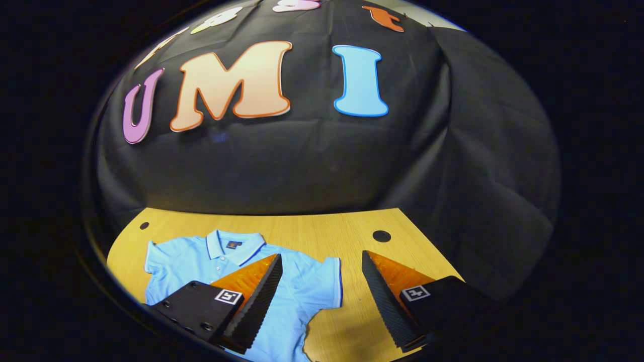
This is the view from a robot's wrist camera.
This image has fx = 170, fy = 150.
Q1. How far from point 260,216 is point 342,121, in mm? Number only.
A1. 405

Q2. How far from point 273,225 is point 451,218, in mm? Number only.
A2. 743

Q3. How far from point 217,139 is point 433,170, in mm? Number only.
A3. 779

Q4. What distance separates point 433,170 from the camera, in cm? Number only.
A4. 55.8

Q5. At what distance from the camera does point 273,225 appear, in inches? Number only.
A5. 17.1

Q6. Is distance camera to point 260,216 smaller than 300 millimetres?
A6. nope

